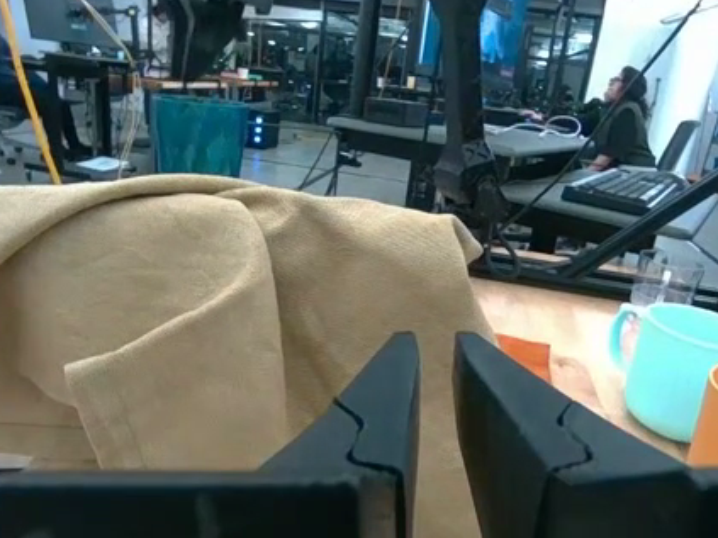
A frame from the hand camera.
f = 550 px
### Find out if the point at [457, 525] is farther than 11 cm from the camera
Yes

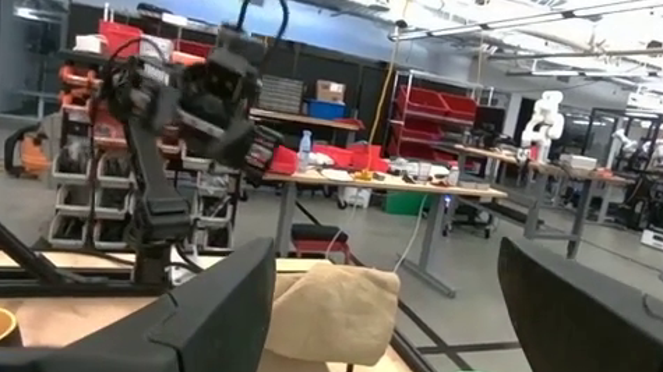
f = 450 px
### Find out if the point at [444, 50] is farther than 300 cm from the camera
Yes

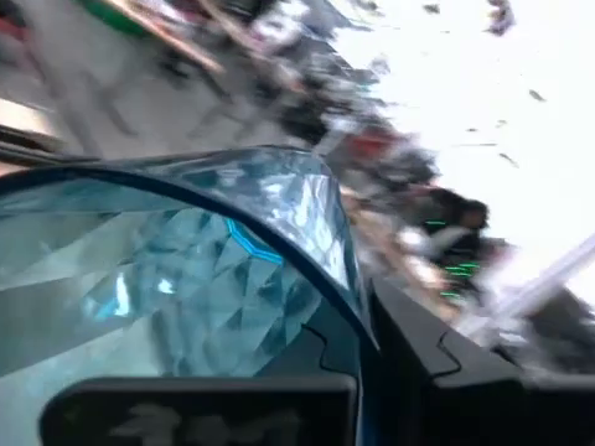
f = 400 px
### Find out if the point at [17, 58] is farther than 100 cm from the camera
Yes

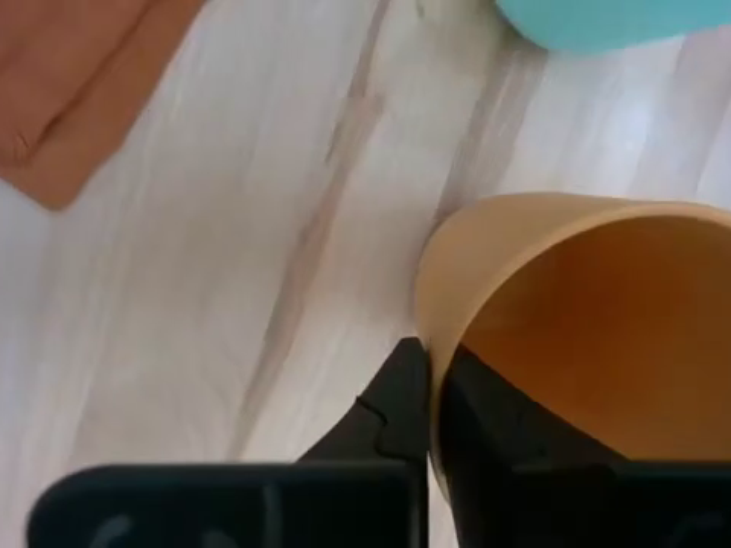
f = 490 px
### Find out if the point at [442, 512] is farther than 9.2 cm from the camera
Yes

